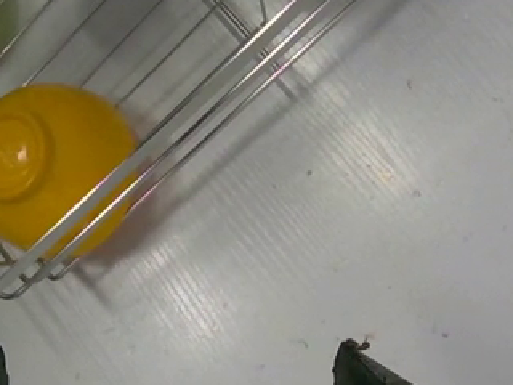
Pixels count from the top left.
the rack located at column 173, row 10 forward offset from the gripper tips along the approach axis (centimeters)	31.9
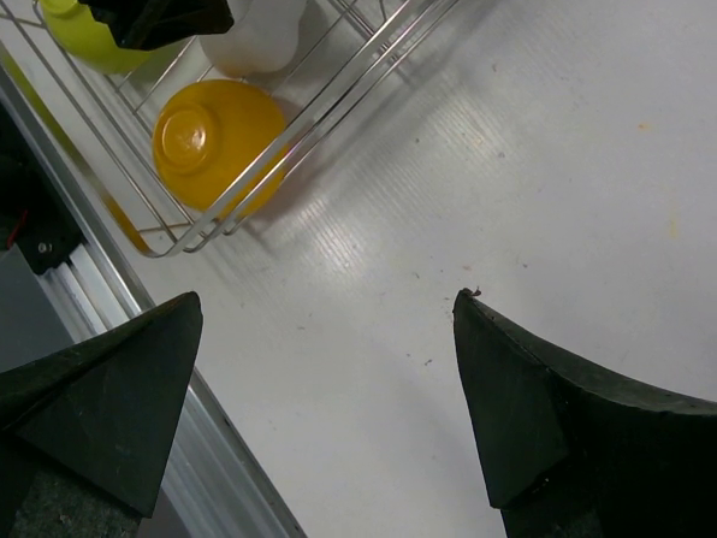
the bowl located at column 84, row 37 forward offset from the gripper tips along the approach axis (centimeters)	29.1
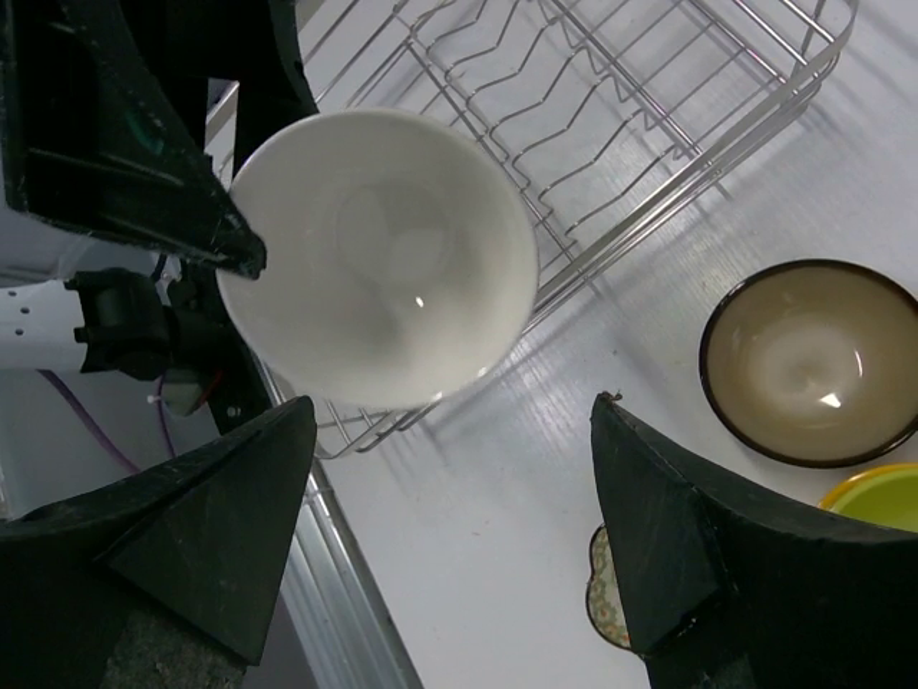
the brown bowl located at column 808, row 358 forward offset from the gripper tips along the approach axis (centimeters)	13.5
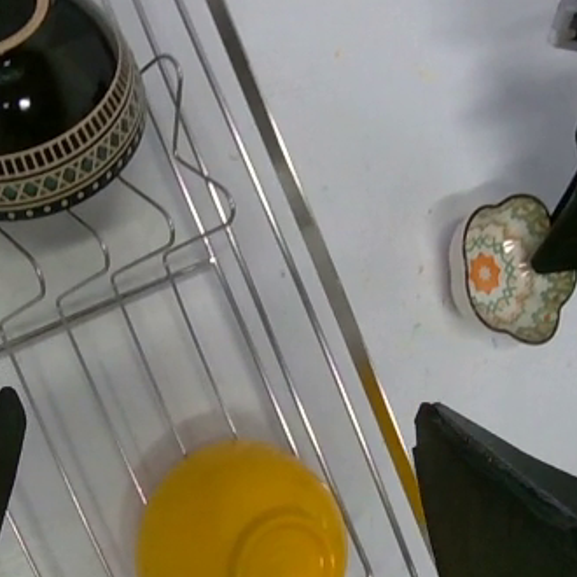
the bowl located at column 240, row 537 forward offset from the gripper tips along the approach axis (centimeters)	4.3
